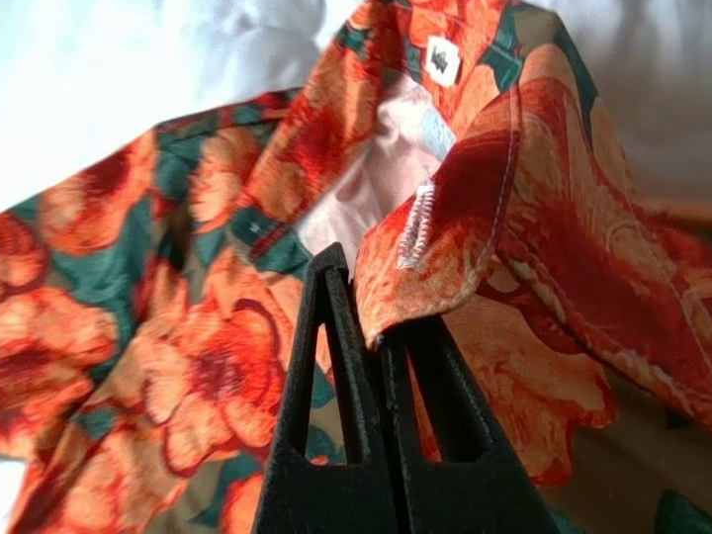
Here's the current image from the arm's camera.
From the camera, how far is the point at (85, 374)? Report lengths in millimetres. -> 356mm
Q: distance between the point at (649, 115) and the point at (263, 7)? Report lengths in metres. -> 0.246m
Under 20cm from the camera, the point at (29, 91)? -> no
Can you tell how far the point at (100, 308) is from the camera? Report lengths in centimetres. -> 37.6cm
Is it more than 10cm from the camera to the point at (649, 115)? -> yes
